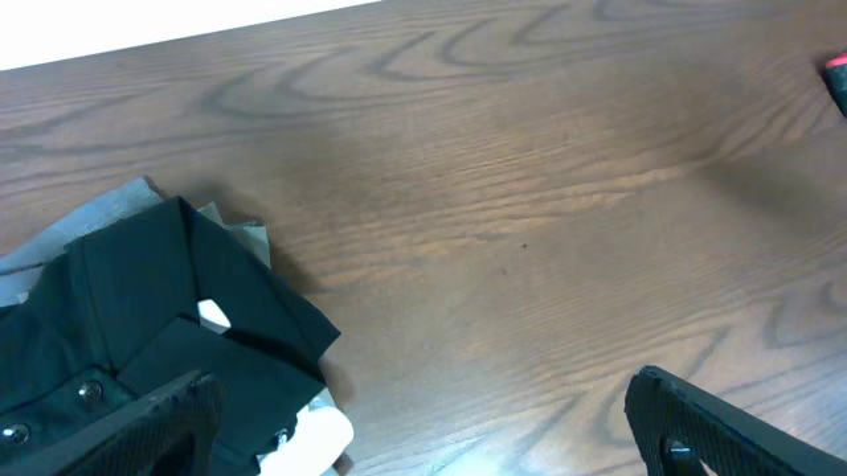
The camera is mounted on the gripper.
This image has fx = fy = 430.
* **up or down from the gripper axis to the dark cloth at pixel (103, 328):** down
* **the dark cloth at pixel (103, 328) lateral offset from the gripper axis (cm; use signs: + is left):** 20.6
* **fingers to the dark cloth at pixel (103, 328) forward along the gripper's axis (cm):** 14.7
